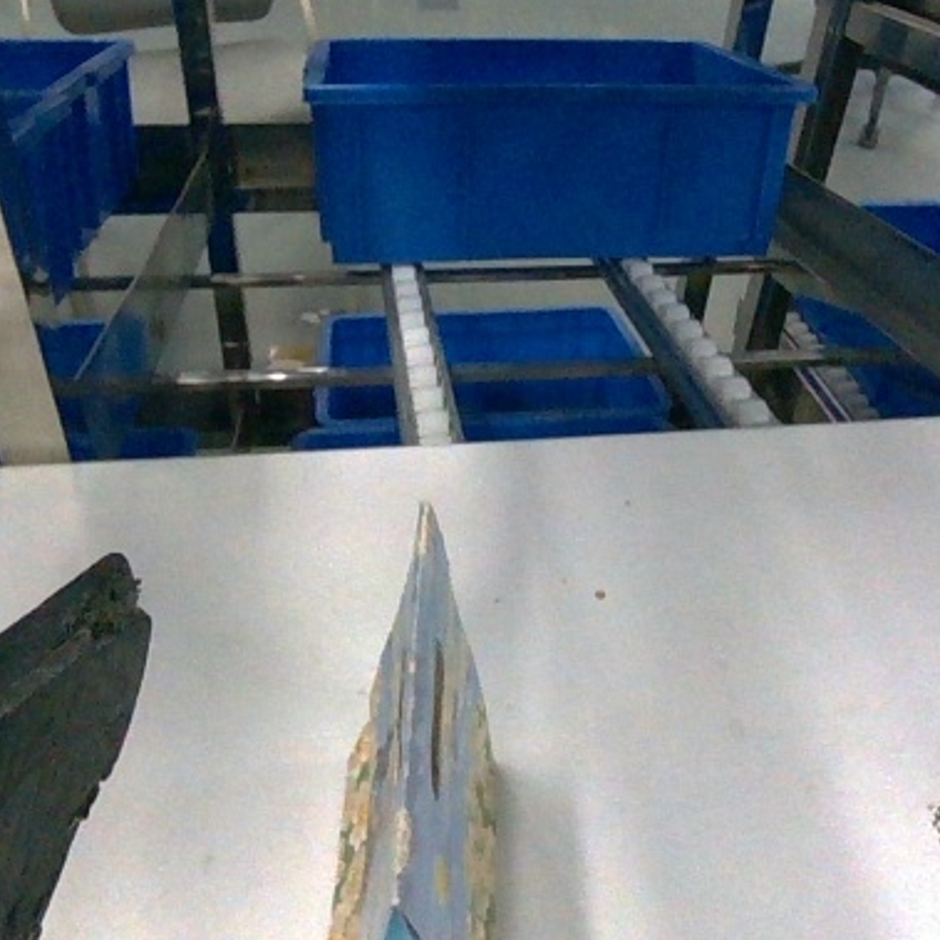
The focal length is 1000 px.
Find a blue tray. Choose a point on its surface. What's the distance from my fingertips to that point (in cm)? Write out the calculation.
Where the fingertips would meet: at (559, 593), depth ≈ 10.1 cm
Blue tray: at (690, 159), depth ≈ 93.3 cm
Forward = object depth - fingertip depth = 93.3 - 10.1 = 83.2 cm
Right of the fingertips ≈ 19.6 cm
Down from the fingertips ≈ -21.8 cm
Distance = √(forward² + right² + down²) = √(83.2² + 19.6² + (-21.8)²) = 88.2 cm
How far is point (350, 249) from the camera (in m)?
0.94
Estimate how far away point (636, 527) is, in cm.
50.0
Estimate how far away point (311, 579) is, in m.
0.47
